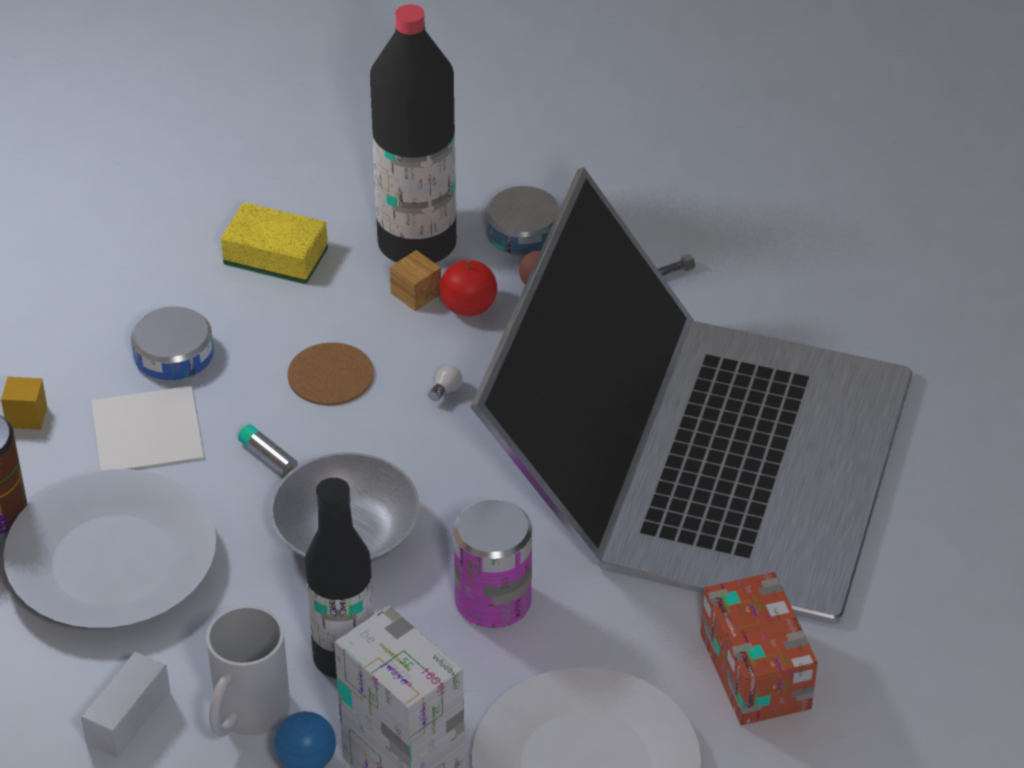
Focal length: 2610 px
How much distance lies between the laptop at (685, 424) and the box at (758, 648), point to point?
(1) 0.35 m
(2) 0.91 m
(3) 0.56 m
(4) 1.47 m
(1)
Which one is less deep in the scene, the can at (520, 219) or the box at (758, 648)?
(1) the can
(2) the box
(2)
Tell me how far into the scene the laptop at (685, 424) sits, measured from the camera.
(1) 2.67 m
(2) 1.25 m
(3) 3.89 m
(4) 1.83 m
(1)
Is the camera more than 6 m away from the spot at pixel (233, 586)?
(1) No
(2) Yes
(1)
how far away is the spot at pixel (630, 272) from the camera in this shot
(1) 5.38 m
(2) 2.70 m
(2)
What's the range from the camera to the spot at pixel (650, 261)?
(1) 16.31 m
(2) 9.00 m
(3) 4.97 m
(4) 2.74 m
(4)
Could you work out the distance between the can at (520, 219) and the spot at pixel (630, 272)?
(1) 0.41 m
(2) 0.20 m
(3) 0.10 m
(2)
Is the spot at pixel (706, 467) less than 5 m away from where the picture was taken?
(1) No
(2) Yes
(2)
